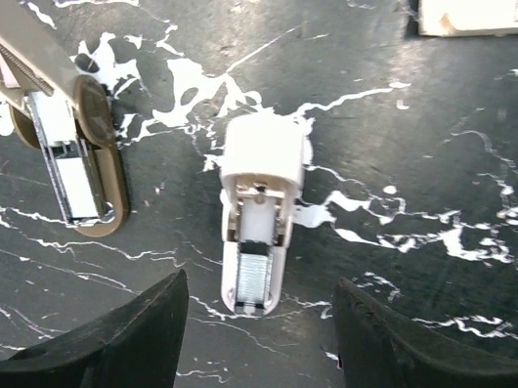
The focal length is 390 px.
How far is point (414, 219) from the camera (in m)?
0.173
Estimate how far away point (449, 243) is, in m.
0.176
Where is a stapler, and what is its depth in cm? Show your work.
Position in the image: (58, 105)
Edge pixels: (16, 129), (91, 78)
Size in pixels = sqrt((91 - 16)**2 + (129 - 78)**2) = 91 px
Real size ~ 3.3 cm
Depth = focal length * real size / size in pixels = 390 * 3.3 / 91 = 14.1 cm
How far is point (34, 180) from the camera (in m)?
0.171
